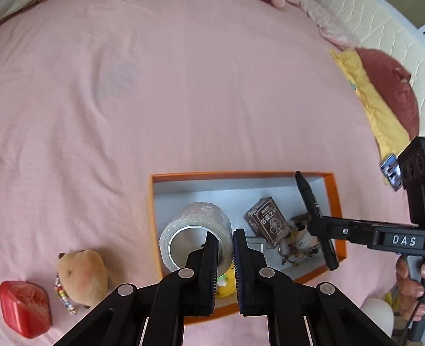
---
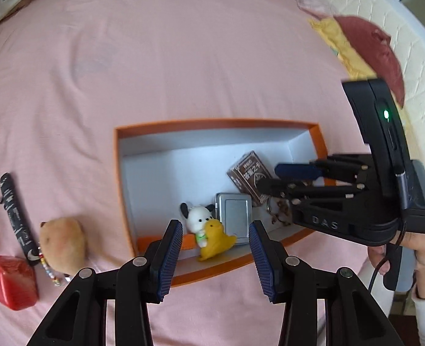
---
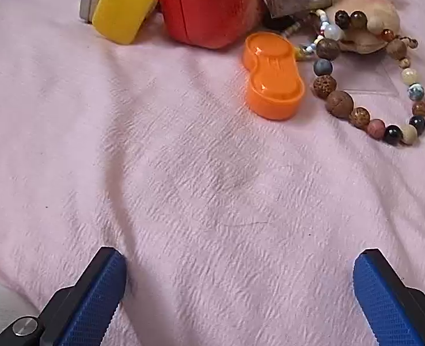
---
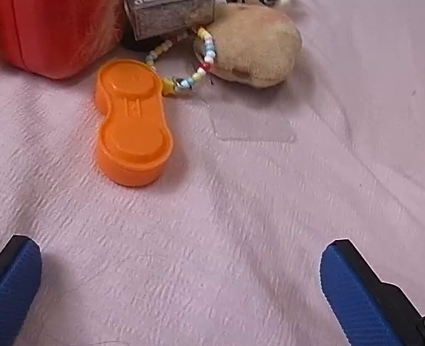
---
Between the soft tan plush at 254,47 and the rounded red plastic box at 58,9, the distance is 8.9cm.
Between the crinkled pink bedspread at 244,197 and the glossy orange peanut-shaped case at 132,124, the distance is 5.2cm.
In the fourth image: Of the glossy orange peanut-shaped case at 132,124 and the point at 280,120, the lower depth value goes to the glossy orange peanut-shaped case at 132,124.
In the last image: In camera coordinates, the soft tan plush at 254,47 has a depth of 17.2cm.
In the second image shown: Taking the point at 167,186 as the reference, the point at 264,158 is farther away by 5.3cm.
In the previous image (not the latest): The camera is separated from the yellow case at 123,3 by 18.3cm.
